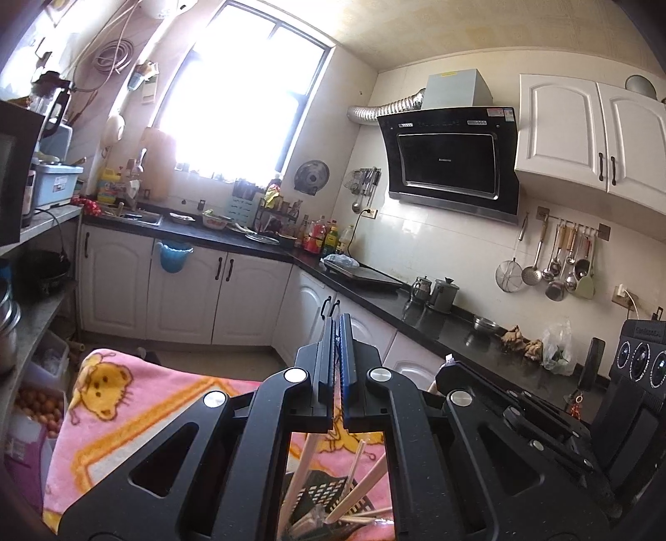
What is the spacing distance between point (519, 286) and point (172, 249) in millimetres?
1636

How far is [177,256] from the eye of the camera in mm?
1021

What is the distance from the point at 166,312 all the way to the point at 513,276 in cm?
178.1

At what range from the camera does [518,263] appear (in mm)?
1029

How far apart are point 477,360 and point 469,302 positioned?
0.62m

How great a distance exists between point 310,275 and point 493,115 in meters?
1.25

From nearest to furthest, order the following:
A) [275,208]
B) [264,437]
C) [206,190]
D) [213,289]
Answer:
[264,437] < [213,289] < [206,190] < [275,208]

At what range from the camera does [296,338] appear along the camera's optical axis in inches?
55.74

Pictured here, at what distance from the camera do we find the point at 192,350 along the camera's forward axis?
4.253 feet

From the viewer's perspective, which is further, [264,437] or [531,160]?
[531,160]

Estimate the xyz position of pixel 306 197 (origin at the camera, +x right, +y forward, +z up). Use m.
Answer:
(-0.214, 2.024, 0.550)

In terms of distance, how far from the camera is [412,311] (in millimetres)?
1056

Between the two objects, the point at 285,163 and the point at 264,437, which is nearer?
the point at 264,437

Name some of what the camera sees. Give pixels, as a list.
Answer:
- black perforated utensil basket [329,500]
- pink cartoon towel [117,400]

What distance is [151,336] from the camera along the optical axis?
1124 mm

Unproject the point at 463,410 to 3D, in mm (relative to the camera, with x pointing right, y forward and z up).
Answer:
(36, 56, -40)

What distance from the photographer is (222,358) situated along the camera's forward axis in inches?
53.92

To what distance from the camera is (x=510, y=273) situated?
1.03 metres
